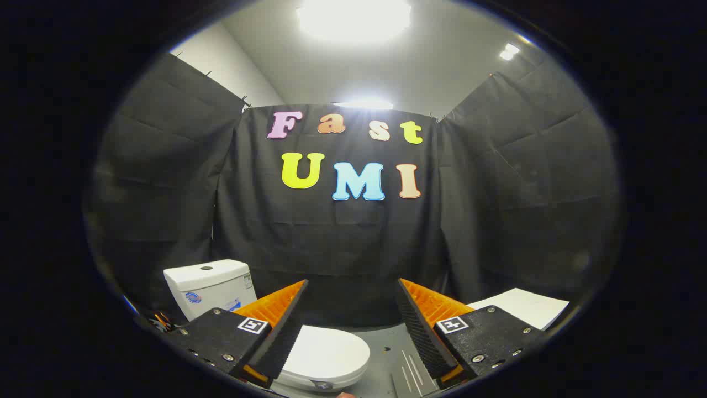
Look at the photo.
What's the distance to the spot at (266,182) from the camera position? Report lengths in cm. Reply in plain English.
In camera coordinates, the spot at (266,182) has a depth of 116.6 centimetres.
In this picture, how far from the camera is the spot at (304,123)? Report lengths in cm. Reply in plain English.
Measured from the camera, the spot at (304,123) is 136.1 centimetres away.
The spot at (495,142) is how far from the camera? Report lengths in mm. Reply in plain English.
The spot at (495,142) lies at roughly 709 millimetres from the camera.
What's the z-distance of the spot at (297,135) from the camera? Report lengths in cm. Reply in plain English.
The spot at (297,135) appears at a camera distance of 132.7 centimetres.
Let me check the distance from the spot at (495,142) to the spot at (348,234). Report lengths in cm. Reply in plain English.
The distance separating the spot at (495,142) and the spot at (348,234) is roughly 107.0 centimetres.
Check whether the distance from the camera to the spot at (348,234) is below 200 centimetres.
Yes
